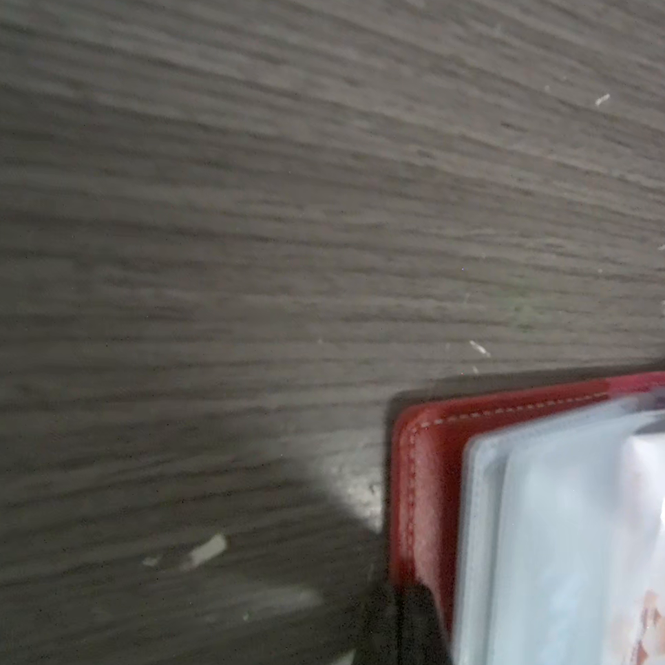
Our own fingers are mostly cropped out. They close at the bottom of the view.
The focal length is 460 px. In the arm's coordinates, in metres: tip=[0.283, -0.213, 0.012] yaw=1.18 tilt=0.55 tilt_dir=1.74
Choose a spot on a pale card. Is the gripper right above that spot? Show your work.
Pale card: at (663, 637)
Spot straight below the gripper: (379, 611)
Error right in the picture: about 0.076 m
Error up in the picture: about -0.024 m
Picture right, in the arm's axes = (cos(yaw), sin(yaw)) = (cos(1.18), sin(1.18)) = (0.381, 0.925)
Picture up, in the arm's axes = (-sin(yaw), cos(yaw)) = (-0.925, 0.381)
Move = error right * picture right + error up * picture up = 0.076 * (0.381, 0.925) + (-0.024) * (-0.925, 0.381) = (0.051, 0.061) m
New position = tip + move = (0.283, -0.213) + (0.051, 0.061) = (0.334, -0.152) m
Length of the move = sqrt(0.051^2 + 0.061^2) = 0.080 m
Lined up (within 0.02 m)? 0.080 >= 0.02, so no
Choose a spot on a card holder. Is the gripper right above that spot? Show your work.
Card holder: at (423, 501)
Spot straight below the gripper: (379, 611)
Error right in the picture: about 0.008 m
Error up in the picture: about 0.023 m
Picture right, in the arm's axes = (cos(yaw), sin(yaw)) = (cos(1.18), sin(1.18)) = (0.381, 0.925)
Picture up, in the arm's axes = (-sin(yaw), cos(yaw)) = (-0.925, 0.381)
Move = error right * picture right + error up * picture up = 0.008 * (0.381, 0.925) + 0.023 * (-0.925, 0.381) = (-0.018, 0.016) m
New position = tip + move = (0.283, -0.213) + (-0.018, 0.016) = (0.265, -0.197) m
Length of the move = sqrt((-0.018)^2 + 0.016^2) = 0.024 m
Lined up (within 0.02 m)? 0.024 >= 0.02, so no
